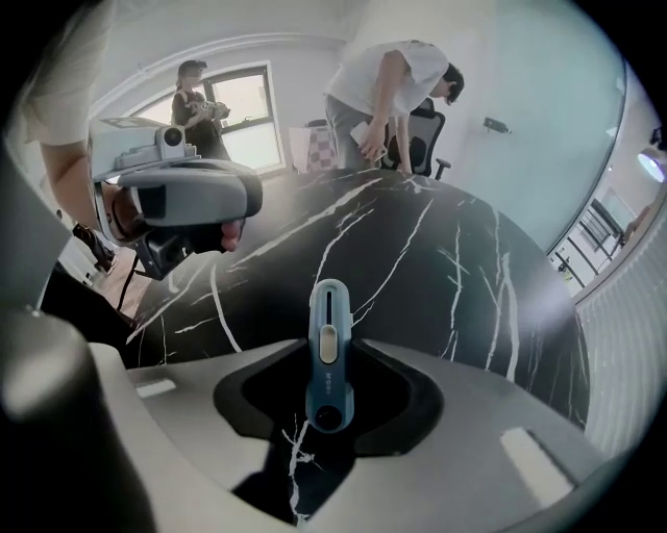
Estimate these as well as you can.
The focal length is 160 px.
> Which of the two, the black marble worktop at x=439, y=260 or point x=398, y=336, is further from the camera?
The black marble worktop at x=439, y=260
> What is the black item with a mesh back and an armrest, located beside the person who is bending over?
An office chair
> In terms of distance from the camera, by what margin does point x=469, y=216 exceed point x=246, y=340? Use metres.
~0.13 m
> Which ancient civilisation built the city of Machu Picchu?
Machu Picchu was built by the Inca civilisation.
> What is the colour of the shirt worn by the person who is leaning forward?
The shirt is white.
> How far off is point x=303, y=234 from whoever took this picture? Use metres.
~0.24 m
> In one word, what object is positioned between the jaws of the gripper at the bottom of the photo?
Cutter
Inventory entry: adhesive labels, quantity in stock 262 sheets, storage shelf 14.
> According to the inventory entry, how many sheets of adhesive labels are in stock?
There are 262 sheets of adhesive labels in stock.
